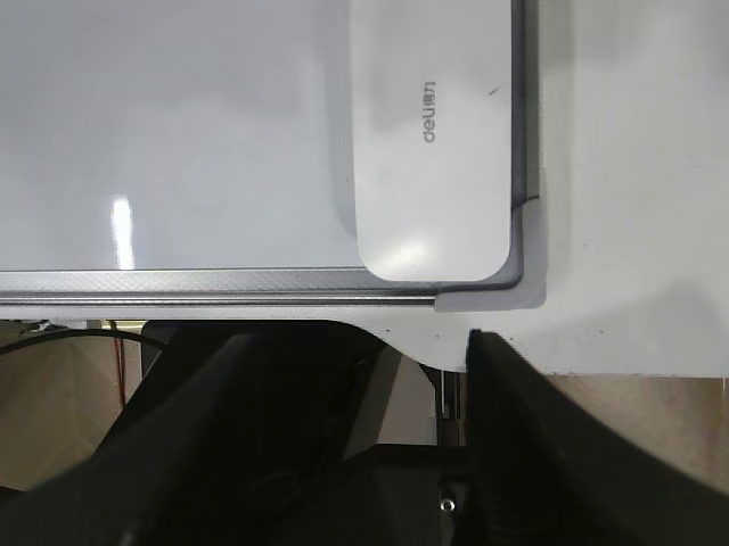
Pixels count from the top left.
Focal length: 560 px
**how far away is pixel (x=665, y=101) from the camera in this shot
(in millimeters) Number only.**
241

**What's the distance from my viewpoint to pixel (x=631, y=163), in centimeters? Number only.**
25

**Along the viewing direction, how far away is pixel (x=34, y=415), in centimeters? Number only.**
130

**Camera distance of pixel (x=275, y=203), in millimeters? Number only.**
264

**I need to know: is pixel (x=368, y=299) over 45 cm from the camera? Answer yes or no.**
No

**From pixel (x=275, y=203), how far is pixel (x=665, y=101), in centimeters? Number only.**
18

